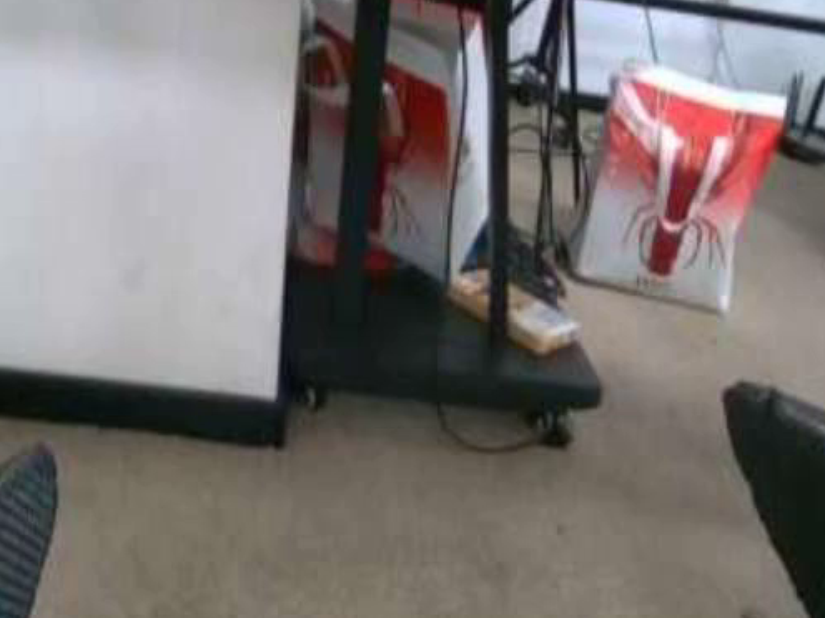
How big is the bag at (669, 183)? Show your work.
True size ≈ 26.2 cm
Endpoints: (601, 166), (749, 205)
Size in pixels = √((749 - 601)² + (205 - 166)²) = 153 px
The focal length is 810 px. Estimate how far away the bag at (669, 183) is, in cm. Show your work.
Distance from the camera = focal length · true size / size in pixels = 810 · 26.2 / 153 = 138.7 cm
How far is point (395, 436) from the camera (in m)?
1.04
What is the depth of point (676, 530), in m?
0.97
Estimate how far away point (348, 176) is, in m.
1.00
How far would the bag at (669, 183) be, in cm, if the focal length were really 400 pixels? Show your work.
Distance from the camera = focal length · true size / size in pixels = 400 · 26.2 / 153 = 68.5 cm
